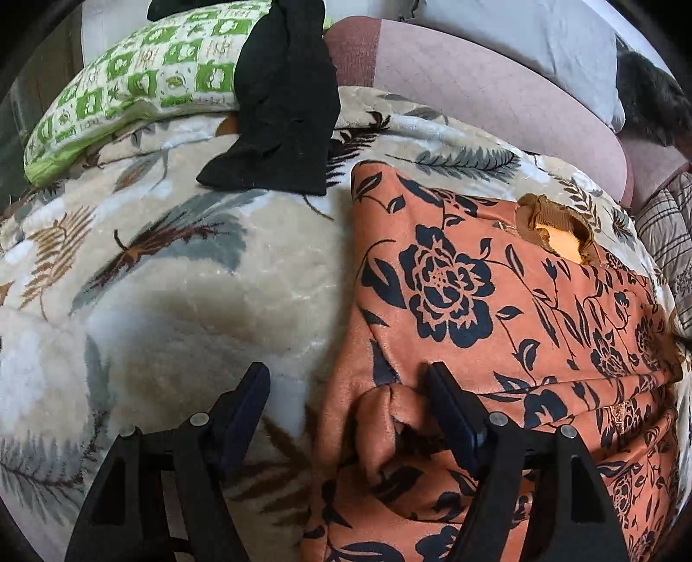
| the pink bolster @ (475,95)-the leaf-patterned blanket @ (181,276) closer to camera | The leaf-patterned blanket |
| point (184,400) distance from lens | 9 cm |
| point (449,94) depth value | 30 cm |
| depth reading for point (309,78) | 22 cm |
